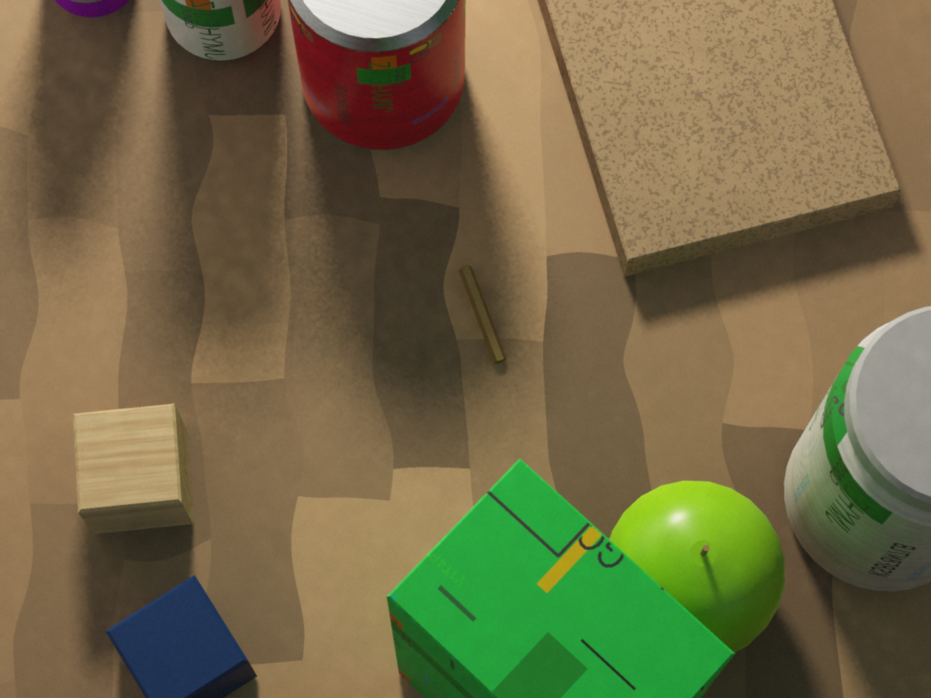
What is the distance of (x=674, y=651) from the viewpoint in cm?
71.5

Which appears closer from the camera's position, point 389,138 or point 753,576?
point 753,576

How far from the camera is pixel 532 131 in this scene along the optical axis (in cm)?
95.8

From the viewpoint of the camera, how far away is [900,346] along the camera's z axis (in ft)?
2.54

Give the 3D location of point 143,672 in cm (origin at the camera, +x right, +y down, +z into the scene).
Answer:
(-12.8, 12.8, 84.2)

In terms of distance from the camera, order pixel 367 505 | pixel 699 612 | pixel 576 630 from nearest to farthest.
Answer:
pixel 576 630 → pixel 699 612 → pixel 367 505

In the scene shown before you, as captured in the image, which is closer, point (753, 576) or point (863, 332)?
point (753, 576)

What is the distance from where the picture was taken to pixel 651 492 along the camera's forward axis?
860mm

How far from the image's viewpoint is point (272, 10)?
95.0 centimetres

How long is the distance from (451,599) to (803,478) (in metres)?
0.20

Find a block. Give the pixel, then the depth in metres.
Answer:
(181, 647), 0.845 metres

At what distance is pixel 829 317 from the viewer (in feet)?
3.06

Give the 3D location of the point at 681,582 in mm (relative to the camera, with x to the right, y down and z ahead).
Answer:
(84, 91, 830)

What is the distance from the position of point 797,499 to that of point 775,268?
0.384 feet

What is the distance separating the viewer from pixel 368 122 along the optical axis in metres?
0.92

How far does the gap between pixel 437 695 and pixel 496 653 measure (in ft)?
0.42

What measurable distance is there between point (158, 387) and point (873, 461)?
12.66 inches

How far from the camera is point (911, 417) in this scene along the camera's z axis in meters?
0.77

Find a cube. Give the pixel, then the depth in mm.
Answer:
[132,468], 866 mm
